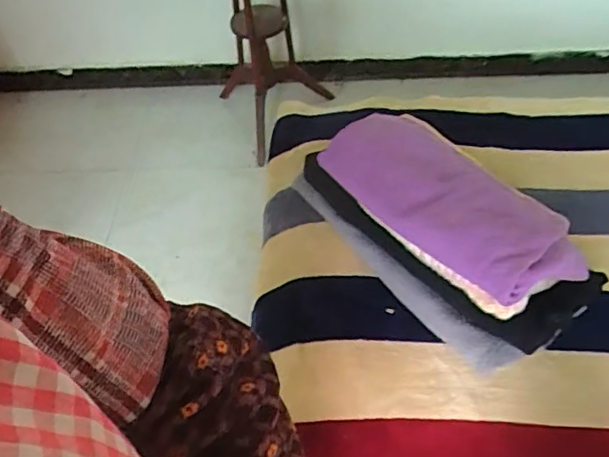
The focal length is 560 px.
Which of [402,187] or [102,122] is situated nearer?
[402,187]

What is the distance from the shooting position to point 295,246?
100.3 cm

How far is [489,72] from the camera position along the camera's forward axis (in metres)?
1.75

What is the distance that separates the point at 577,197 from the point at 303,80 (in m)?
0.94

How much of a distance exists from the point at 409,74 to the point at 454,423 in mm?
1261

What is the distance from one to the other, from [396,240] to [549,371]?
285 millimetres

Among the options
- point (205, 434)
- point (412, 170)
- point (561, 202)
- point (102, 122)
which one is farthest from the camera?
point (102, 122)

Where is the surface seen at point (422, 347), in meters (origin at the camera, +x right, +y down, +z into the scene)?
(0.179, 0.181, 0.847)

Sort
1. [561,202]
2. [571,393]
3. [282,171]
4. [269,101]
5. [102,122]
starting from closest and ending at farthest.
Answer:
[571,393]
[561,202]
[282,171]
[269,101]
[102,122]

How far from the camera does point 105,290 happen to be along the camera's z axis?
0.892ft

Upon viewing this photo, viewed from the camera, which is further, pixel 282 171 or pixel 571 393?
pixel 282 171

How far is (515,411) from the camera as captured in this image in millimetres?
769

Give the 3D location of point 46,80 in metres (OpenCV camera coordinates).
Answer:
(-0.851, -0.489, 1.841)

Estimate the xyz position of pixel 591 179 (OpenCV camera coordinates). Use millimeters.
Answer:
(519, -88, 1008)

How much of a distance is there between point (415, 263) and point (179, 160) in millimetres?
1080

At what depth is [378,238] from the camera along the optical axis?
34.45 inches

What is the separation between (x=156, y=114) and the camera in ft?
5.71

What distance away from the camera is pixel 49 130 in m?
1.83

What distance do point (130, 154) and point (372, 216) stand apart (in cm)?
115.9

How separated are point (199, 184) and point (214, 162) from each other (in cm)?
10.2

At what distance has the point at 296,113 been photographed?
1.11 m

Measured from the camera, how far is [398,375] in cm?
80.7

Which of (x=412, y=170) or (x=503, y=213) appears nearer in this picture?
(x=503, y=213)
